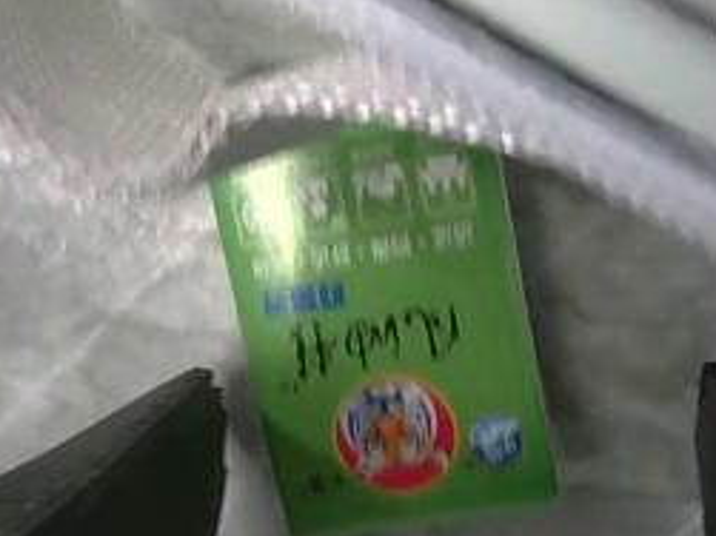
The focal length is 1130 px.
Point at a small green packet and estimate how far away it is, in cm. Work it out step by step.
Location: (372, 260)
Opposite edges: (245, 353), (523, 302)
Size in pixels = √((523 − 245)² + (353 − 302)²) = 283 px
Real size ≈ 3.4 cm
Distance from the camera = focal length × real size / size in pixels = 1130 × 3.4 / 283 = 13.6 cm
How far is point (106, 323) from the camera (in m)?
0.15
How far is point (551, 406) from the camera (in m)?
0.15
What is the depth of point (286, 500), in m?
0.14
